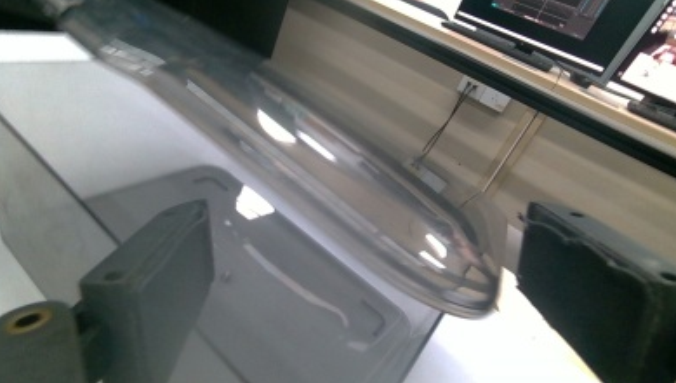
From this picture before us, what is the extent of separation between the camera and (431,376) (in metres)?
0.236

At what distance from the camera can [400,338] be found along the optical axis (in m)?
0.251

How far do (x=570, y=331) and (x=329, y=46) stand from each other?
156.7cm

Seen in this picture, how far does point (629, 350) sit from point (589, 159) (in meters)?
1.363

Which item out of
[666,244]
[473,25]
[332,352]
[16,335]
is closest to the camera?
[16,335]

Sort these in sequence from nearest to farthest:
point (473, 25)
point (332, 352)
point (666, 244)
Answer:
point (332, 352)
point (666, 244)
point (473, 25)

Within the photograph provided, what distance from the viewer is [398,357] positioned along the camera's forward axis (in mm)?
237

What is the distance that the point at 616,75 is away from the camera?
4.403ft

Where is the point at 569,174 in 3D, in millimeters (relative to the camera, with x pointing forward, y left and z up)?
(1244, -756, 54)

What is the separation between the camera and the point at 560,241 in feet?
0.256

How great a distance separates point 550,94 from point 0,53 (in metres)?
0.991

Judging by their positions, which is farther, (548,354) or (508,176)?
(508,176)

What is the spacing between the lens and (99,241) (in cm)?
12.8

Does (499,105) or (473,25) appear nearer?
(499,105)

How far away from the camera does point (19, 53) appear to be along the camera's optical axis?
1.279 ft

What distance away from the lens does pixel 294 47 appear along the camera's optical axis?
160.7 cm

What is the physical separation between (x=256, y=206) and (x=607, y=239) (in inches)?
10.62

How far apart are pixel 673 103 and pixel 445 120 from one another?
2.415 ft

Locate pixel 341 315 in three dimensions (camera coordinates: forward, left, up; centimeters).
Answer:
(25.1, -0.2, -8.3)

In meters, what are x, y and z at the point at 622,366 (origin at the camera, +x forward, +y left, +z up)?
(0.065, -0.049, -0.030)

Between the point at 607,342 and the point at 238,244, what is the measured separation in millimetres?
237

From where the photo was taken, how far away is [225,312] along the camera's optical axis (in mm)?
224

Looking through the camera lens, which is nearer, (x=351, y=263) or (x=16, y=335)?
(x=16, y=335)
